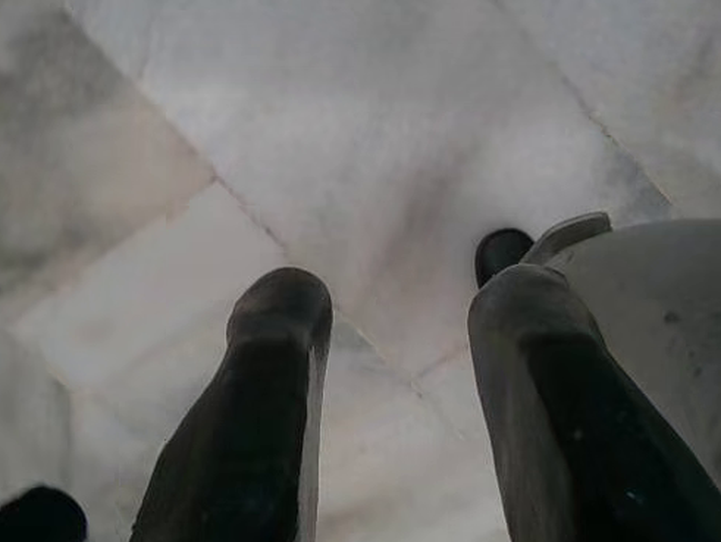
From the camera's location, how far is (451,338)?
23.49 inches

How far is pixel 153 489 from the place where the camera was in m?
0.066

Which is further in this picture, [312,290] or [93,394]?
[93,394]

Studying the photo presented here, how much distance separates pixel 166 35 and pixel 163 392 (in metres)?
0.367

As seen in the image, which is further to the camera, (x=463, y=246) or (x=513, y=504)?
(x=463, y=246)

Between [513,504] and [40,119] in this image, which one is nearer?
[513,504]

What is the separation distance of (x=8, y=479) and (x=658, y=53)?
82.0cm

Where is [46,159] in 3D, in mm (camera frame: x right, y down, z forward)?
(-323, -114, 603)

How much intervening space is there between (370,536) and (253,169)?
16.18 inches

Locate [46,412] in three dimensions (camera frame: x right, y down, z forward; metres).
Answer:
(-0.351, 0.158, 0.649)

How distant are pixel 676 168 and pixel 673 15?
13.7 centimetres

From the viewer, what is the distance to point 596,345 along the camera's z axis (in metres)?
0.076

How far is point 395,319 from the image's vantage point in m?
0.598

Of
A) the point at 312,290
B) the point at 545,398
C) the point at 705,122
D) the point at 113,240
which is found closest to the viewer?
the point at 545,398

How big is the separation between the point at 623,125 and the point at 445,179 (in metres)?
0.171

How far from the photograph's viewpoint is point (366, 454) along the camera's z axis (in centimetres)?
62.2

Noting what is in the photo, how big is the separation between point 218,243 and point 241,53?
187 mm

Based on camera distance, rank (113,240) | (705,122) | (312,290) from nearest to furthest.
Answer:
(312,290) < (705,122) < (113,240)

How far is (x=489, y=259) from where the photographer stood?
563 millimetres

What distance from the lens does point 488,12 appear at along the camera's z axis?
1.789 feet

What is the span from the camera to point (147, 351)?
24.70 inches

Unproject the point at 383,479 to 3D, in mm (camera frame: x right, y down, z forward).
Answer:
(26, 224, 625)

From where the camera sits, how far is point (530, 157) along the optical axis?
56.1cm
